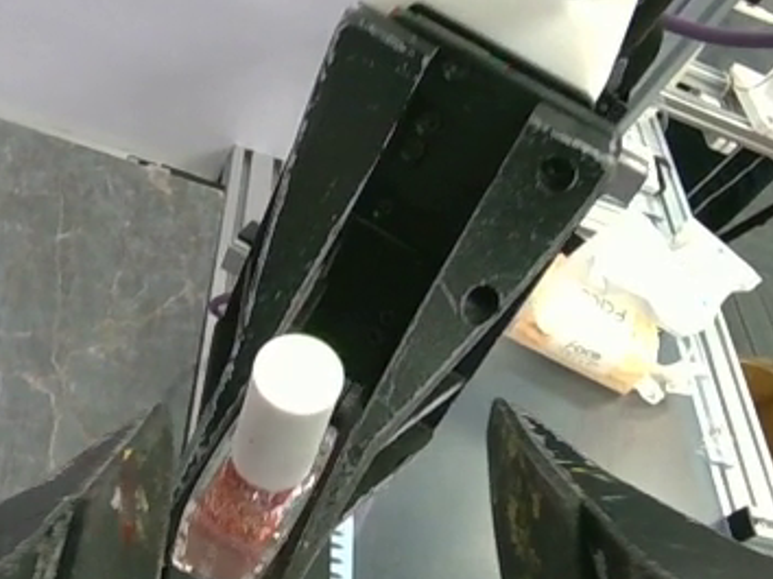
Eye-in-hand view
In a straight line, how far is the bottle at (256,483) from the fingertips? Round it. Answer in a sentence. The gap between the jaw tips and the bottle at (256,483) is about 0.02 metres.
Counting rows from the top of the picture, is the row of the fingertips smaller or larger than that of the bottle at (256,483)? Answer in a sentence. The row number is smaller for the fingertips.
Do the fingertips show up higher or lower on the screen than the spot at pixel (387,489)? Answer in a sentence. The fingertips are higher in the picture.
